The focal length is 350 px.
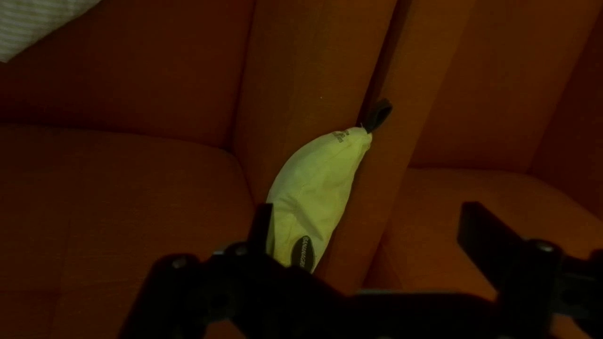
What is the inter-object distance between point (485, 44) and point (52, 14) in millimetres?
653

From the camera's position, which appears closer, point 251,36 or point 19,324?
point 19,324

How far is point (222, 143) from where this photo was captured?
1.814 ft

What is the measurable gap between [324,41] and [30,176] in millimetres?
339

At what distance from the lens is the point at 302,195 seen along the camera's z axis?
0.354m

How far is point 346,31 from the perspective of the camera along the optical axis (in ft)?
1.065

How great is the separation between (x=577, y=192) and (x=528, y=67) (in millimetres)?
298

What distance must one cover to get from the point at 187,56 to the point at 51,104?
180mm

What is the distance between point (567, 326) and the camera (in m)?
0.454

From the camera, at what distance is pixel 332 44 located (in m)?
0.327

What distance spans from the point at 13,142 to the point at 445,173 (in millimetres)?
694

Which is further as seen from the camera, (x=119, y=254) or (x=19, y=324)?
(x=119, y=254)

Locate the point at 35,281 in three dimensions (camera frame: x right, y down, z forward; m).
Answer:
(-0.221, 0.091, 0.285)

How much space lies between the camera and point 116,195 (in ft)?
1.255

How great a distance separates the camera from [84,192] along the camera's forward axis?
372 mm

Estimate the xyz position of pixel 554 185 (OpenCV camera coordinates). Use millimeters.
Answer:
(572, 32, 788)

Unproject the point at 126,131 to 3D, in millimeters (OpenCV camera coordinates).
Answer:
(-250, -57, 489)

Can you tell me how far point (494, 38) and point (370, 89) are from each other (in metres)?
0.397

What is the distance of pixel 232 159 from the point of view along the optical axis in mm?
519

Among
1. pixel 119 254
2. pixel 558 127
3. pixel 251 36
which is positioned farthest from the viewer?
pixel 558 127

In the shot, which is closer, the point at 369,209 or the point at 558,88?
the point at 369,209

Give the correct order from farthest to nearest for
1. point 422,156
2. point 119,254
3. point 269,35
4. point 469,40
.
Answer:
point 422,156
point 469,40
point 269,35
point 119,254

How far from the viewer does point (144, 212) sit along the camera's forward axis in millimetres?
373
